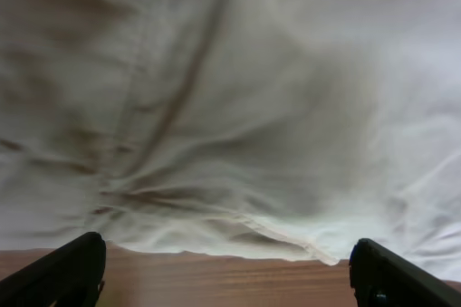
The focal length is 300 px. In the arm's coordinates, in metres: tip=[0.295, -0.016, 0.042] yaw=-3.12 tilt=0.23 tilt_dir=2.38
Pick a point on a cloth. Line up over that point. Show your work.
Cloth: at (262, 119)
Spot straight below the gripper: (210, 151)
Error right in the picture ≈ 0.024 m
Error up in the picture ≈ 0.015 m
Picture right, in the arm's axes = (cos(yaw), sin(yaw)) = (cos(-3.12), sin(-3.12)) = (-1.000, -0.022)
Picture up, in the arm's axes = (-sin(yaw), cos(yaw)) = (0.022, -1.000)
Move = error right × picture right + error up × picture up = 0.024 × (-1.000, -0.022) + 0.015 × (0.022, -1.000) = (-0.024, -0.016) m
New position = tip + move = (0.295, -0.016) + (-0.024, -0.016) = (0.271, -0.032) m
Length of the move = √((-0.024)² + (-0.016)²) = 0.029 m
Lined up already (within 0.02 m)? 0.029 ≥ 0.02, so no
